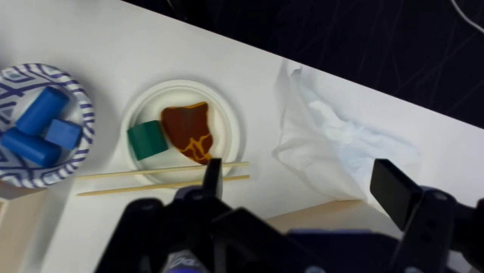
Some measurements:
Hey, how wide's the green block at (147, 140) (centimeters)? Number only.

4.3

how far between the green block at (147, 140) and the white napkin at (317, 148)
I need it in centimeters. Number only.

21.6

What's the z-distance of the small plate at (230, 133) from the camera (centimeters)? Number only.

35.7

How far away from the viewer does the white napkin at (317, 148) sit (centimeters)? Number only.

36.5

